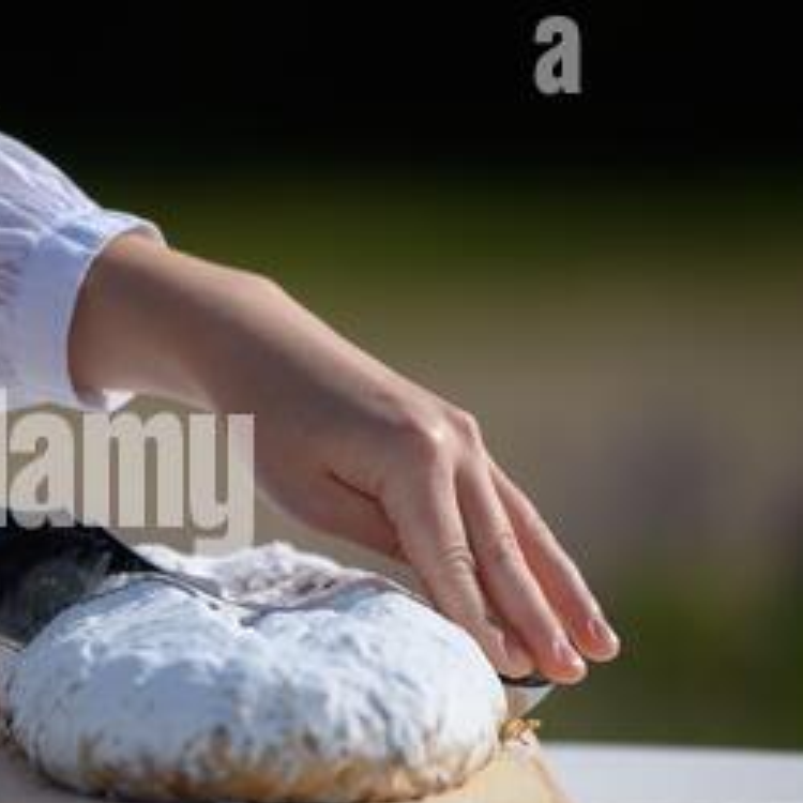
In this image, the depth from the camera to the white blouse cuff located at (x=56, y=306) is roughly 1.45 meters.
